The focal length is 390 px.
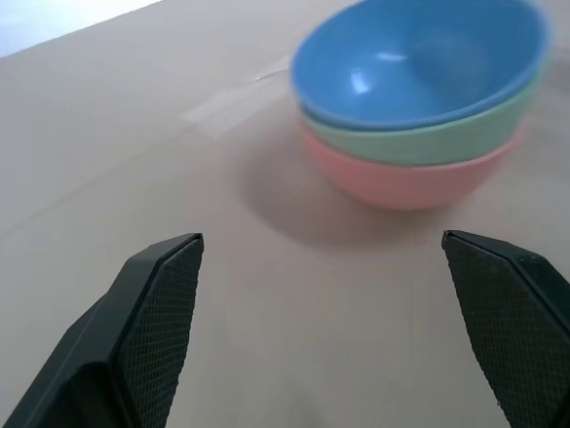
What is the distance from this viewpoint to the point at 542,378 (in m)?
0.064

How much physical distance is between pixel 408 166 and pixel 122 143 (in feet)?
0.909

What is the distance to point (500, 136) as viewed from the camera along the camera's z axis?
187 mm

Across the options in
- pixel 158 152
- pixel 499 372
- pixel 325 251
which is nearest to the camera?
pixel 499 372

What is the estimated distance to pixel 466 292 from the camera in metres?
0.090

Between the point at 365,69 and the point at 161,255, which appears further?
the point at 365,69

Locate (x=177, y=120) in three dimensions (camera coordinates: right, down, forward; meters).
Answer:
(-0.105, -0.092, 0.377)

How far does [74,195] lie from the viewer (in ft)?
1.032

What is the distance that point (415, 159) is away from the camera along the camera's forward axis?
185 millimetres

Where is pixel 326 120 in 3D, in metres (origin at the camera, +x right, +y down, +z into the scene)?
(0.022, -0.049, 0.199)

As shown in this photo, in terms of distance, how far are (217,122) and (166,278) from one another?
0.309 m

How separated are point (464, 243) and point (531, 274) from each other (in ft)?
0.070

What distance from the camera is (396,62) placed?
0.274m

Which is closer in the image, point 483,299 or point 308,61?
point 483,299

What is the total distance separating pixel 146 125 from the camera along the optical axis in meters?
0.379

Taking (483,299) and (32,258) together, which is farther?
(32,258)

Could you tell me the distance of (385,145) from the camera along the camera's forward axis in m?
0.184

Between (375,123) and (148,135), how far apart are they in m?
0.254

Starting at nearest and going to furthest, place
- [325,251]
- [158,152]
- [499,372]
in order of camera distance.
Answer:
[499,372] → [325,251] → [158,152]

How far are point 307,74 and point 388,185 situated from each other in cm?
9.0

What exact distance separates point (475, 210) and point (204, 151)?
0.218 meters

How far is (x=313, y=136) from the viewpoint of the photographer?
0.703 ft

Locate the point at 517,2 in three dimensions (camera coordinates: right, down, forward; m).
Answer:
(0.130, -0.118, 0.209)
